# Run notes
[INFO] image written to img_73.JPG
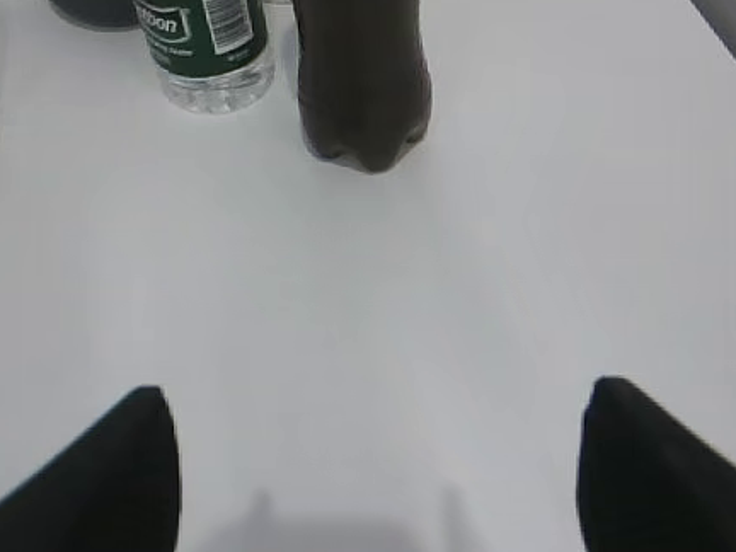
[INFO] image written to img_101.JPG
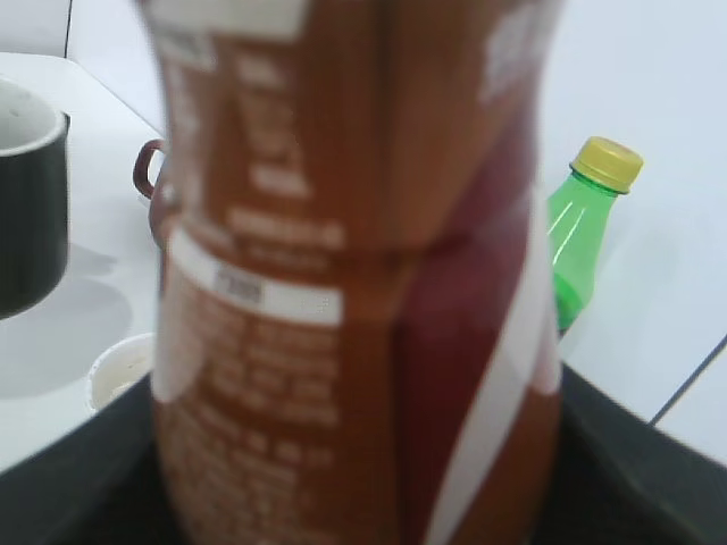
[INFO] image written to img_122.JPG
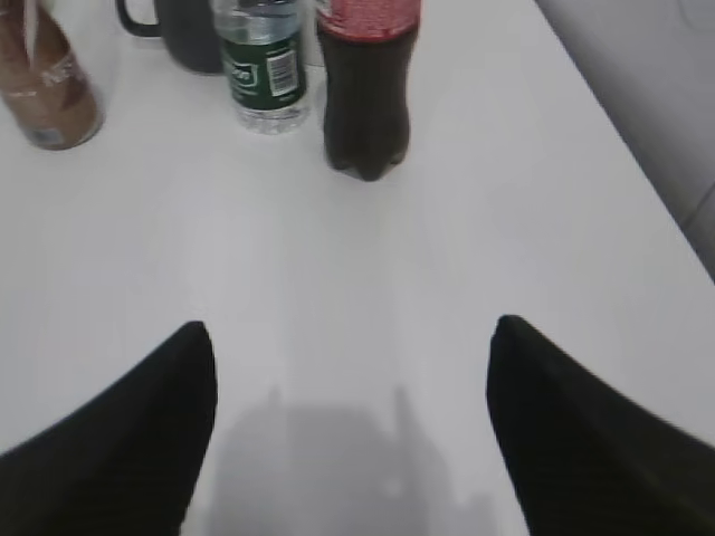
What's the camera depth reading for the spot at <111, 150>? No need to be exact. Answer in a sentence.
I'd say 40 cm.

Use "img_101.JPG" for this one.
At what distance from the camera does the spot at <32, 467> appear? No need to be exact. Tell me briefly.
Maybe 7 cm.

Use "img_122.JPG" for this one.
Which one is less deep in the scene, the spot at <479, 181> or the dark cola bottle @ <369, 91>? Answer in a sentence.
Pretty sure it's the dark cola bottle @ <369, 91>.

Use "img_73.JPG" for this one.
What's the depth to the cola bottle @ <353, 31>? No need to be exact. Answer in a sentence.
I'd say 32 cm.

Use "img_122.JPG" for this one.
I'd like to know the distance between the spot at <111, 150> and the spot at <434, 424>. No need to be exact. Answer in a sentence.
I'd say 30 cm.

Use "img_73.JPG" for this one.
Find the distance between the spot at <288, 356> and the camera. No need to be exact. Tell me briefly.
32 cm.

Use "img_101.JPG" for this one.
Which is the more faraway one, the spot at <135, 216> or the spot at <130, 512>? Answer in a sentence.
The spot at <135, 216> sits farther back.

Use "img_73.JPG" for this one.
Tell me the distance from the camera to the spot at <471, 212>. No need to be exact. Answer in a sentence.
I'd say 36 cm.

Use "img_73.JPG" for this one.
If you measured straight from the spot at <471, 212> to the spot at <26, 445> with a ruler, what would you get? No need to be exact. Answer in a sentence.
That's roughly 20 cm.

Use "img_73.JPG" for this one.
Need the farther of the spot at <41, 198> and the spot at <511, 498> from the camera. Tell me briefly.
The spot at <41, 198>.

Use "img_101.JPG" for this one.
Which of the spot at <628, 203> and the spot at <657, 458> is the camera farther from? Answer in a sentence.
It would be the spot at <628, 203>.

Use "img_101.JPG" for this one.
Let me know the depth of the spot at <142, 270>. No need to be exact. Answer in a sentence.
I'd estimate 42 cm.

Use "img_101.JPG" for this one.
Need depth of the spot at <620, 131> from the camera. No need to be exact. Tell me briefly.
About 44 cm from the camera.

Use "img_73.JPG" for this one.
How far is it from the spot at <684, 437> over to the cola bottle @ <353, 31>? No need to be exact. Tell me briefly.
Approximately 25 cm.

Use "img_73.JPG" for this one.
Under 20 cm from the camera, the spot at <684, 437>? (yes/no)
yes

